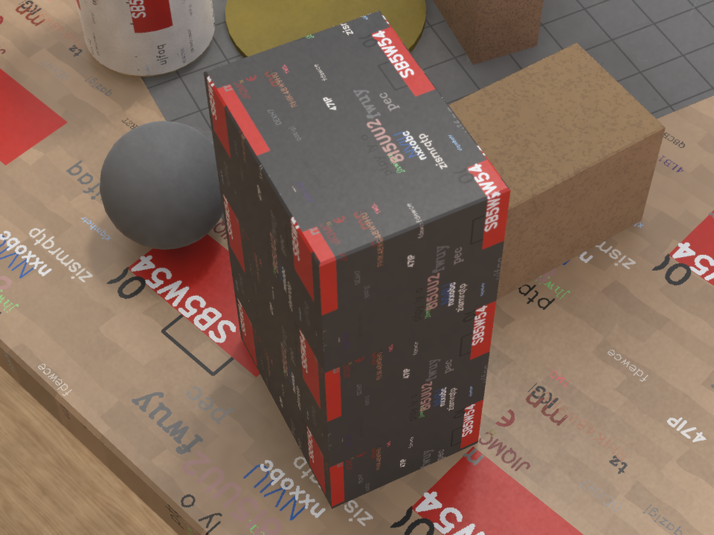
<question>Does the ball at (162,185) appear deeper in the image than the box at (358,250)? Answer yes or no.</question>
<answer>Yes</answer>
<question>How much distance separates the camera from the surface at (434,164)? Round it. Tell me briefly.</question>
<answer>Maybe 43 cm.</answer>
<question>Guess how far the surface at (519,61) is from the lens. Round it. Tell me briefly.</question>
<answer>68 cm from the camera.</answer>
